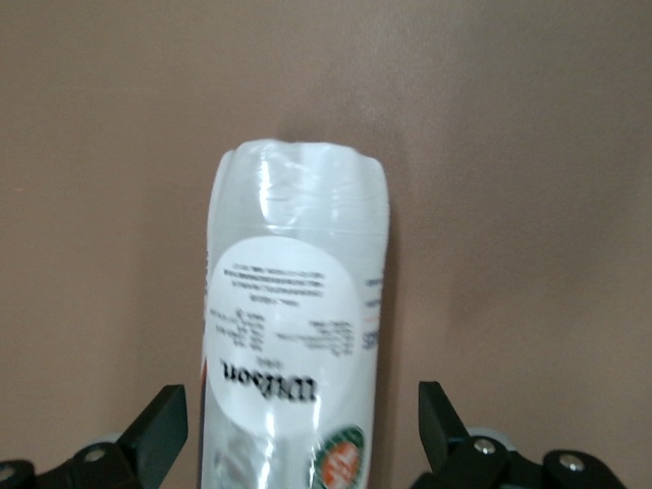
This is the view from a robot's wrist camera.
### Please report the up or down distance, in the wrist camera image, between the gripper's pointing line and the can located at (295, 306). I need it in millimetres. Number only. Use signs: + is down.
-44

